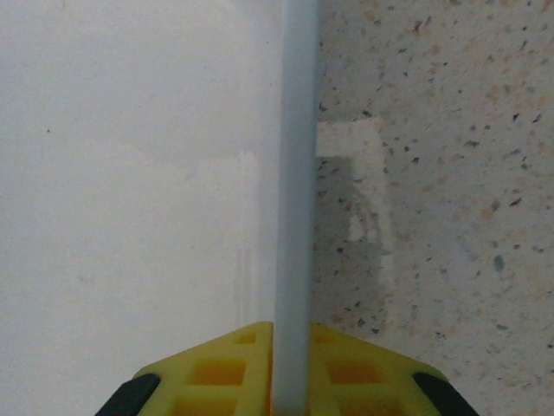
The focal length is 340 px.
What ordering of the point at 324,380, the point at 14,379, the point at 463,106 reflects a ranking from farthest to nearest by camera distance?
the point at 14,379, the point at 463,106, the point at 324,380

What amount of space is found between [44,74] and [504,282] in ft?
0.583

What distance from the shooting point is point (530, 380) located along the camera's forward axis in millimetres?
118

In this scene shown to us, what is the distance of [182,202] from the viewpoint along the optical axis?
0.120 meters

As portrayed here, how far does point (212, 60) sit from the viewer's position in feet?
0.386

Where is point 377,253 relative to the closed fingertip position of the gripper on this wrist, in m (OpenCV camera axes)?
(0.033, -0.020, 0.026)

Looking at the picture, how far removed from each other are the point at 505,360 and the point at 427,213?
0.193ft

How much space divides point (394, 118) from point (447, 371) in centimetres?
9.1

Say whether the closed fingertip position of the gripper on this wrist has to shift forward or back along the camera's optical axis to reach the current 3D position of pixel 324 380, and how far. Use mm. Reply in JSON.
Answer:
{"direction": "back", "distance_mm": 32}

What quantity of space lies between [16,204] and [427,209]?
15.0 centimetres

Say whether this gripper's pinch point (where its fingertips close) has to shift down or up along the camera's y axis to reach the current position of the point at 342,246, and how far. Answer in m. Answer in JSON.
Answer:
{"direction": "up", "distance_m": 0.022}

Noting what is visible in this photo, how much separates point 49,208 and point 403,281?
0.132 meters

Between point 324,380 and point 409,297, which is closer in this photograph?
point 324,380

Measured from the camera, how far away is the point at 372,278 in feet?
0.392

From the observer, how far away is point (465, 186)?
4.51 inches

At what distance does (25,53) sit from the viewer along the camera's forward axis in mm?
120

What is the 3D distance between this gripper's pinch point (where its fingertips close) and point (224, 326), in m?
0.038

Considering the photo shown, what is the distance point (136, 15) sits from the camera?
11.4 cm

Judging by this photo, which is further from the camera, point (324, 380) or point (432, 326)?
point (432, 326)

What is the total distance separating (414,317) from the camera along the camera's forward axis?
11.9 cm

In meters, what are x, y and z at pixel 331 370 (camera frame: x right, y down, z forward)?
(0.011, 0.032, 0.067)

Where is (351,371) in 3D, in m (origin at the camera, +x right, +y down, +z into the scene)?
(0.015, 0.034, 0.071)

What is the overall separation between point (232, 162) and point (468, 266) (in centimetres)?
9.0

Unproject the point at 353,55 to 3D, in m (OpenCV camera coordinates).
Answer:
(0.026, -0.053, 0.114)

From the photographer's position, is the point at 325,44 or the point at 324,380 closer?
the point at 324,380

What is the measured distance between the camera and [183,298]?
0.404ft

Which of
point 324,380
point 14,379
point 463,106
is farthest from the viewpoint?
point 14,379
